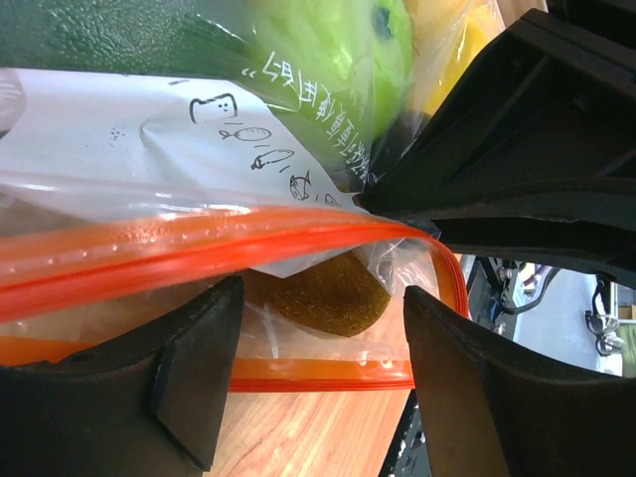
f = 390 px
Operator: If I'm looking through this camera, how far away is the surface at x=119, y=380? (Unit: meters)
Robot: 0.061m.
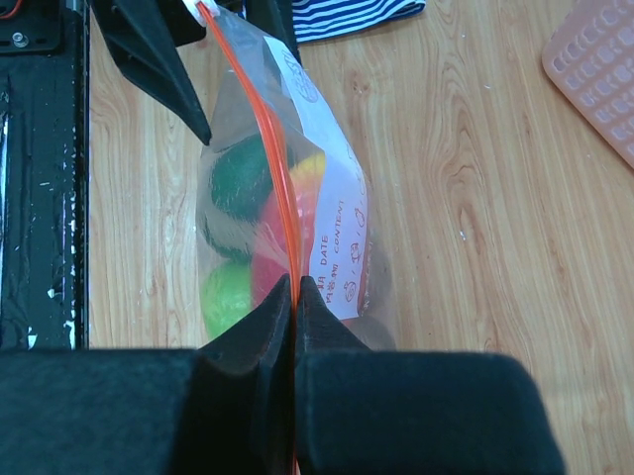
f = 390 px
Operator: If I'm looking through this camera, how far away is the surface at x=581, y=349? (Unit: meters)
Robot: 0.355m.
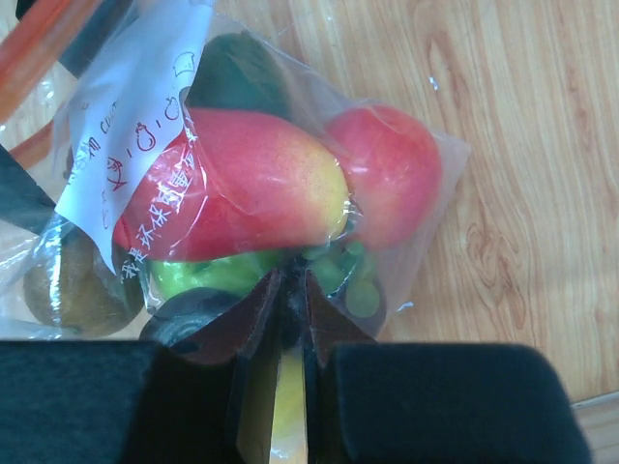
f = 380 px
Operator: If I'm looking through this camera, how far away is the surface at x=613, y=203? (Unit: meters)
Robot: 0.253m.
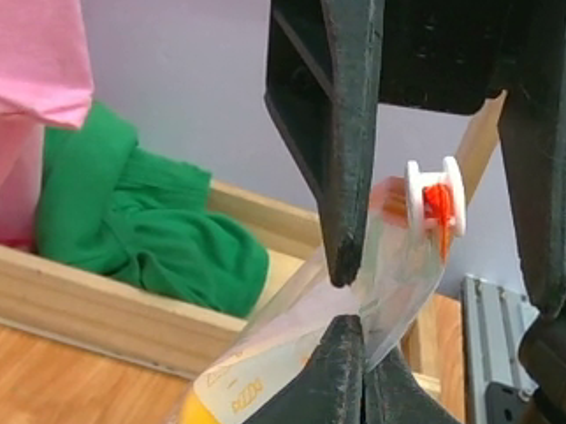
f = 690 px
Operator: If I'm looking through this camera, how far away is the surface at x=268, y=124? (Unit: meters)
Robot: 0.769m.
